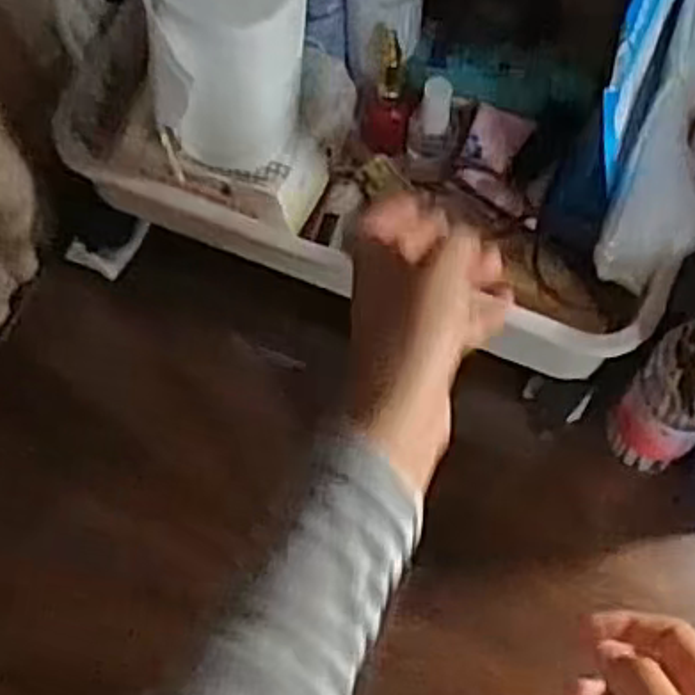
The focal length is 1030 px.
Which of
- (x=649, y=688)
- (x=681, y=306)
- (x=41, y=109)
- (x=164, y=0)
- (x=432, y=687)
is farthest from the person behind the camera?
(x=432, y=687)

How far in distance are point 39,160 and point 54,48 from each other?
0.07m

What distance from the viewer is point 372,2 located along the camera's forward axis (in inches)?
23.52

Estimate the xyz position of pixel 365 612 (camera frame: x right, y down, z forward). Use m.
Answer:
(0.007, 0.103, 0.391)

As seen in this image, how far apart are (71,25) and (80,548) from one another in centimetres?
46.8

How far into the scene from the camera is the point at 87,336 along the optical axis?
873 millimetres

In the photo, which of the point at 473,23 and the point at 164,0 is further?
the point at 473,23

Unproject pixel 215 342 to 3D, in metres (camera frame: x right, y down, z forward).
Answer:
(-0.117, -0.004, 0.925)

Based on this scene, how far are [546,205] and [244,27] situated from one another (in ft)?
0.76

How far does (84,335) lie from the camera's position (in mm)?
871

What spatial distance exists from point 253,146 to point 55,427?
401mm

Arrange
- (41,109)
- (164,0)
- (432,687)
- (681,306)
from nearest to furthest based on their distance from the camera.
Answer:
(164,0) → (681,306) → (41,109) → (432,687)

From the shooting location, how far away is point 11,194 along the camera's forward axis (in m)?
0.62

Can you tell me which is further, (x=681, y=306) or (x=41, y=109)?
(x=41, y=109)

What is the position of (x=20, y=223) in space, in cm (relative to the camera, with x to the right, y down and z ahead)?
(-20.0, -7.5, 64.7)

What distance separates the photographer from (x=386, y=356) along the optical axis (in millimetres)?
420

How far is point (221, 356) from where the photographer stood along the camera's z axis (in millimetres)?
929

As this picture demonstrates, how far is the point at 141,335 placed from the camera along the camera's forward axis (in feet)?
2.95

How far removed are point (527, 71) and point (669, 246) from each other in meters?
0.17

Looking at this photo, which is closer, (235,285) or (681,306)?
(681,306)

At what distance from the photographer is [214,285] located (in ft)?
2.99

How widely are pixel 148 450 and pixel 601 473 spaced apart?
1.409ft

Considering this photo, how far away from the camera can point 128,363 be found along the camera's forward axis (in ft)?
2.94
